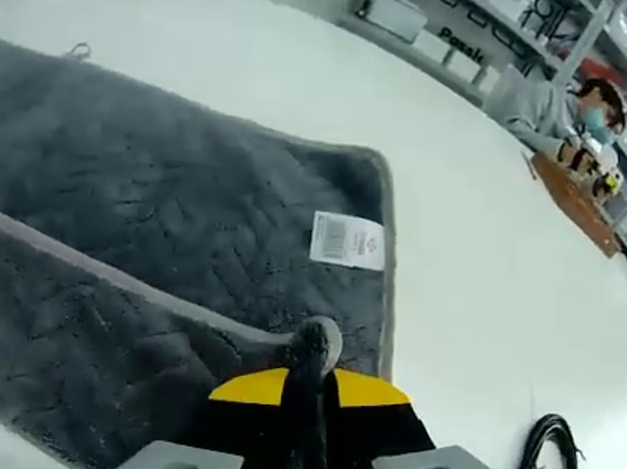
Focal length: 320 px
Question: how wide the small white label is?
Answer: Roughly 3.0 cm

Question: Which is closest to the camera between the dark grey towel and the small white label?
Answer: The dark grey towel

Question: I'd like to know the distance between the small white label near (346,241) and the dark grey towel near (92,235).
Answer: Roughly 14.2 cm

